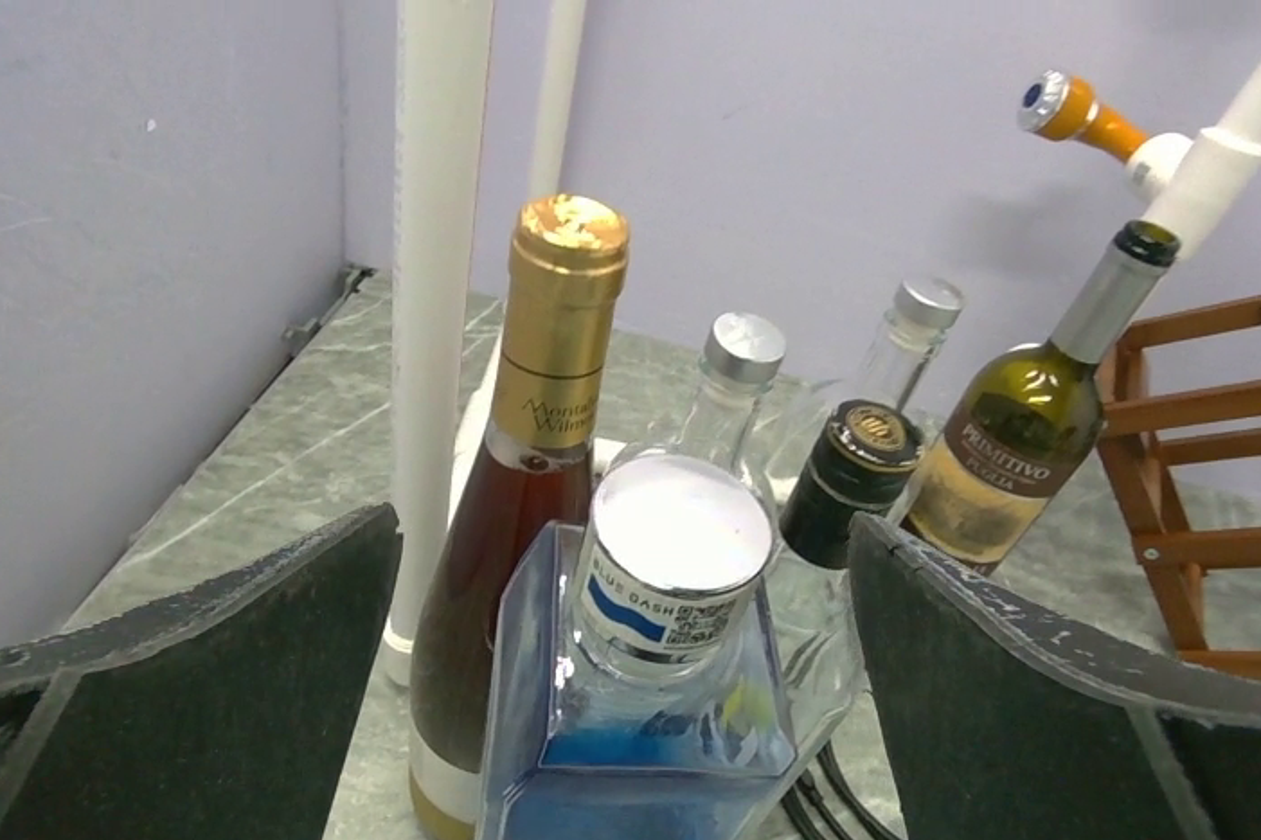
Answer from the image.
(1) The silver cap at pixel column 743, row 346 — how wide is it in reality in inches?
Solution: 1.2 inches
(2) What depth would a depth sensor at the camera report for the blue bottle at pixel column 637, row 759 in inches?
Solution: 6.0 inches
(3) What's the camera's distance to the silver cap at pixel column 743, row 346 in inches?
Solution: 12.6 inches
